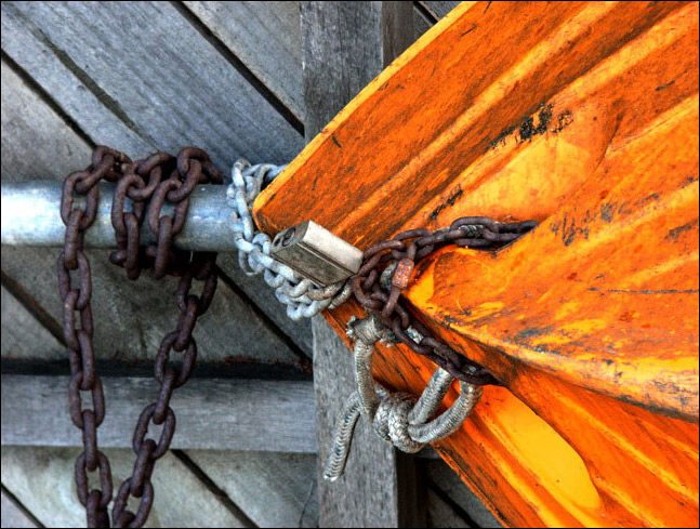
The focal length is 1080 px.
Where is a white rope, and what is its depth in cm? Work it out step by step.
Location: (395, 406)
Edge pixels: (347, 401), (471, 408)
Apparent span = √((471 − 347)² + (408 − 401)²) = 124 px
Physical span ≈ 8.2 cm
Distance from the camera = focal length × physical span ÷ apparent span = 1080 × 8.2 ÷ 124 = 71.4 cm
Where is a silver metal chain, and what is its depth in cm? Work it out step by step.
Location: (262, 243)
Edge pixels: (232, 168), (312, 316)
Apparent span = √((312 − 232)² + (316 − 168)²) = 168 px
Physical span ≈ 11.9 cm
Distance from the camera = focal length × physical span ÷ apparent span = 1080 × 11.9 ÷ 168 = 76.5 cm
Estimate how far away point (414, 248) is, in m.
0.664
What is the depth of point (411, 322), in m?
0.676
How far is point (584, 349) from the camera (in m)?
0.600
